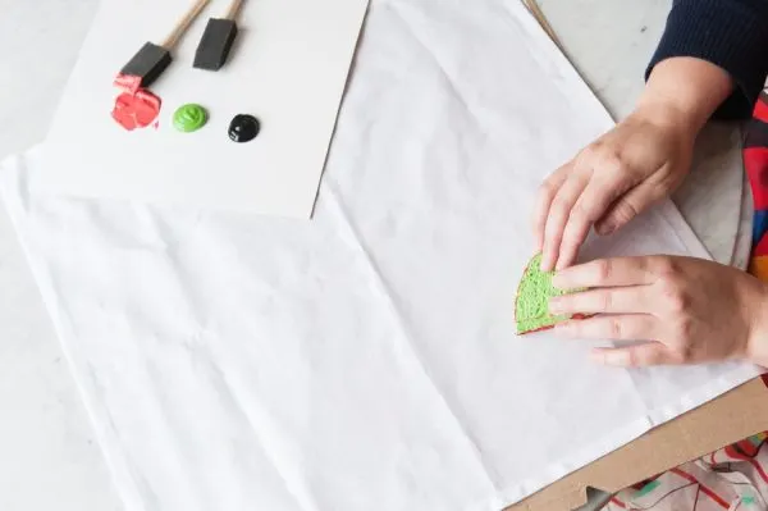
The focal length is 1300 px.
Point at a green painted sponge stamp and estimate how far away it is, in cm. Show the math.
Position in the image: (536, 300)
Edge pixels: (536, 331), (538, 254)
Size in the image = √((538 − 536)² + (331 − 254)²) = 77 px
True size ≈ 5.5 cm
Distance from the camera = focal length × true size / size in the image = 1300 × 5.5 / 77 = 92.9 cm
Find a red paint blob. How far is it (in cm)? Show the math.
Position in the image: (135, 104)
Edge pixels: (123, 74), (145, 127)
Size in the image = √((145 − 123)² + (127 − 74)²) = 57 px
True size ≈ 4.5 cm
Distance from the camera = focal length × true size / size in the image = 1300 × 4.5 / 57 = 102.6 cm
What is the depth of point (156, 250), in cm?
97.9
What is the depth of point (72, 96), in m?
1.06
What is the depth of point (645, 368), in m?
0.91
